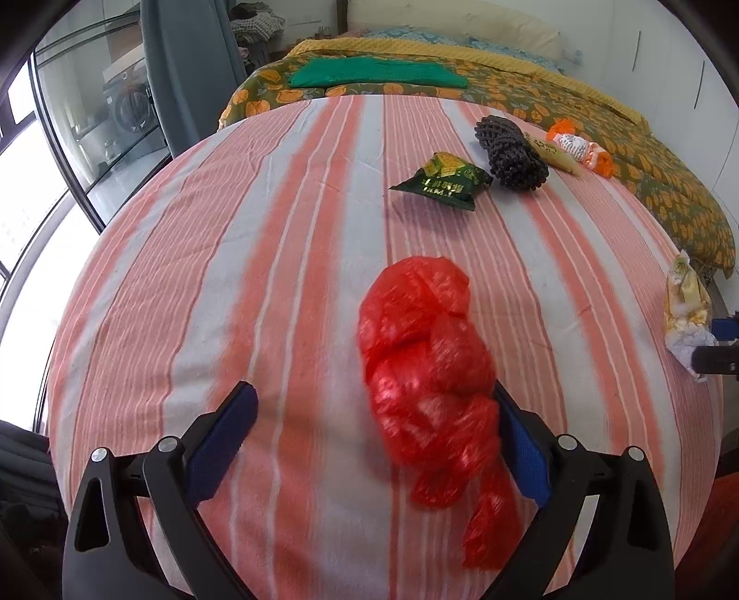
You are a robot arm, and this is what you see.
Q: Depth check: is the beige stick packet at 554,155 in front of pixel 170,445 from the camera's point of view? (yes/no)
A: no
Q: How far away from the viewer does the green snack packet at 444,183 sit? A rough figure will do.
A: It's about 18 centimetres away.
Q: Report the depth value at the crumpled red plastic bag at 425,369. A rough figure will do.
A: The crumpled red plastic bag at 425,369 sits about 8 centimetres away.
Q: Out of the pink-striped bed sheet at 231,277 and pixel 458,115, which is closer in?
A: It's the pink-striped bed sheet at 231,277.
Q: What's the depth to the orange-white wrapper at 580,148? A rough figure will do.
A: The orange-white wrapper at 580,148 sits about 25 centimetres away.
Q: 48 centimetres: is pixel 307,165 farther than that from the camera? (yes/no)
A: no
